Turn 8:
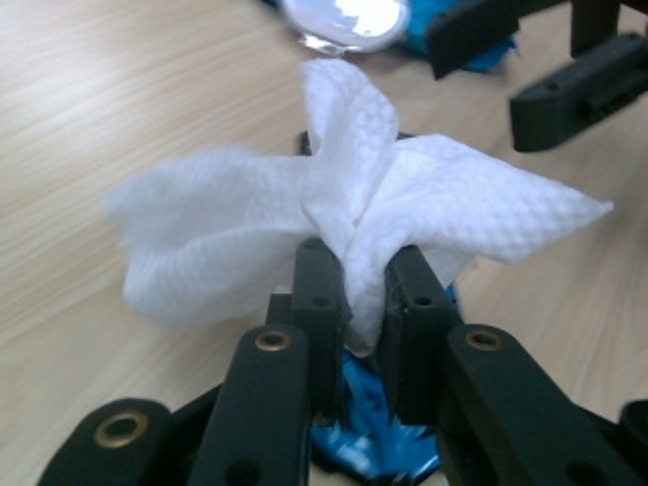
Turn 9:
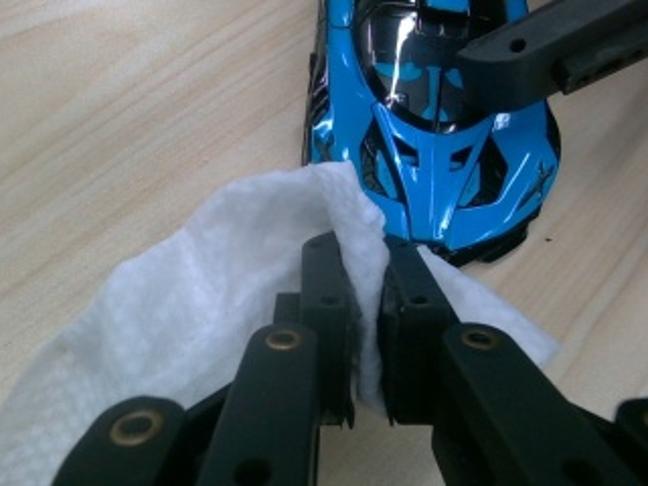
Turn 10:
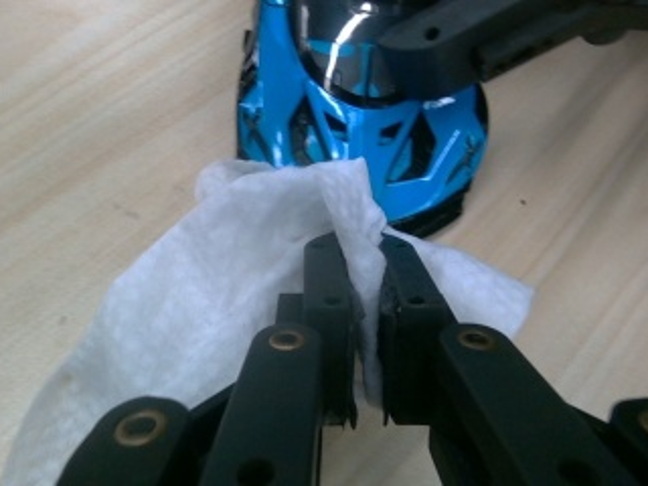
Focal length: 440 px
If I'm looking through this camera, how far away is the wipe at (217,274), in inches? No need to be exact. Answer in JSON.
{"answer_in": 4}
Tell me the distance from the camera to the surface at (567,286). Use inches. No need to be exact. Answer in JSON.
{"answer_in": 5}
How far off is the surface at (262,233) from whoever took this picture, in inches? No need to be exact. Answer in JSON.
{"answer_in": 4}
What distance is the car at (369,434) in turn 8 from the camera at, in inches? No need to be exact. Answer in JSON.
{"answer_in": 6}
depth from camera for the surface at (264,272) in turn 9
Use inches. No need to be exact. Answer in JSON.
{"answer_in": 4}
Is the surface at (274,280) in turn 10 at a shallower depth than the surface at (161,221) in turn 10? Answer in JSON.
{"answer": true}
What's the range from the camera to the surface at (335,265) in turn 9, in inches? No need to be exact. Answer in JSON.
{"answer_in": 3}
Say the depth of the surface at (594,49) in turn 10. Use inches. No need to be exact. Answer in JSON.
{"answer_in": 7}
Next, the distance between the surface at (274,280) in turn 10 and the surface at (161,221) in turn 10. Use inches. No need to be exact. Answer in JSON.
{"answer_in": 2}
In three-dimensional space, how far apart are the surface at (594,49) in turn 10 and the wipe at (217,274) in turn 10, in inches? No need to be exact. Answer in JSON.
{"answer_in": 7}
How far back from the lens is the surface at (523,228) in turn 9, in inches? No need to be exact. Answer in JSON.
{"answer_in": 5}
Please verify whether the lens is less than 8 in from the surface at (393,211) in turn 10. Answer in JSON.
{"answer": true}
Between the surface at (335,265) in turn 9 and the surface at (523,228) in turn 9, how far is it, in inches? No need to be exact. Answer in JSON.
{"answer_in": 3}
